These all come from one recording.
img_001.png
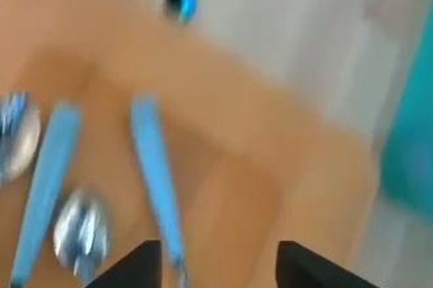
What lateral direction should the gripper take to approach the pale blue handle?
Left.

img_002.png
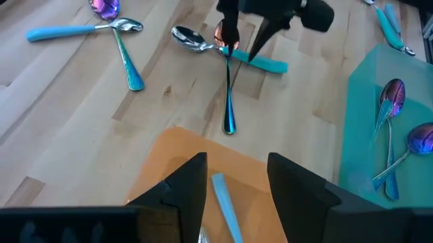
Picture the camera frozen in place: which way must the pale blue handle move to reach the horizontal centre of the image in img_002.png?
Right.

